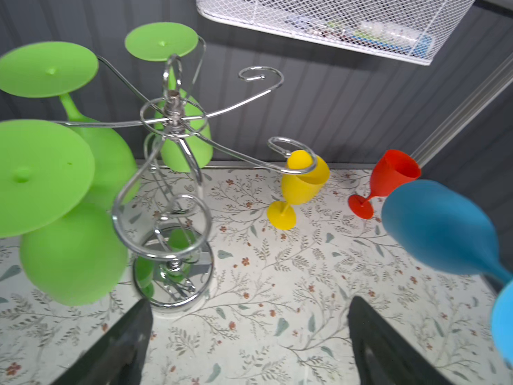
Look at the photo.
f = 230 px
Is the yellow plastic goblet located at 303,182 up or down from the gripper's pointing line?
down

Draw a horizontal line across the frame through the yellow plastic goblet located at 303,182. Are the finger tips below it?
yes

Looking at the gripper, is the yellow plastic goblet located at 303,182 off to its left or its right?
right

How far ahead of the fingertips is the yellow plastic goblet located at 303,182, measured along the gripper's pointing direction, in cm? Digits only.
30.8

